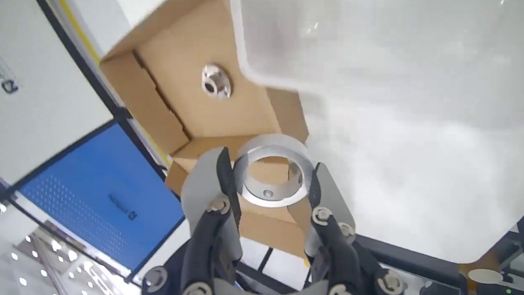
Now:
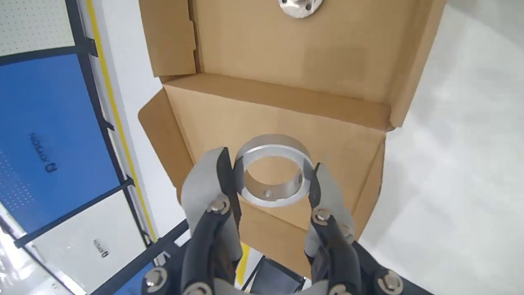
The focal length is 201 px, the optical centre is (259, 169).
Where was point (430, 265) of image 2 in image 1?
[402, 228]
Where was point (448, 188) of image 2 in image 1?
[371, 173]
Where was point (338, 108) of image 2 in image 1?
hidden
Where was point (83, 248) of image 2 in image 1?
hidden
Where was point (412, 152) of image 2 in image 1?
[332, 156]
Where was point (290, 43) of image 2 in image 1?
[229, 112]
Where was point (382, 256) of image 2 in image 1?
[365, 228]
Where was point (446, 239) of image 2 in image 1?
[398, 207]
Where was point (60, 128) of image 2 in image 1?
[127, 184]
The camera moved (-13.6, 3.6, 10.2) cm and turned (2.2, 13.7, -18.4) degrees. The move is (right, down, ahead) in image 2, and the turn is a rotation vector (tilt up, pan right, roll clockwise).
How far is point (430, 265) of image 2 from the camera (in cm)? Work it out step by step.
Match in image 1: (402, 228)
Lens distortion: too large to triangulate
Estimated depth ≈ 27.9 cm
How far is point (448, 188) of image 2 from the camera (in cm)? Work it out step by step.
Match in image 1: (371, 173)
Lens distortion: too large to triangulate
Estimated depth ≈ 21.7 cm
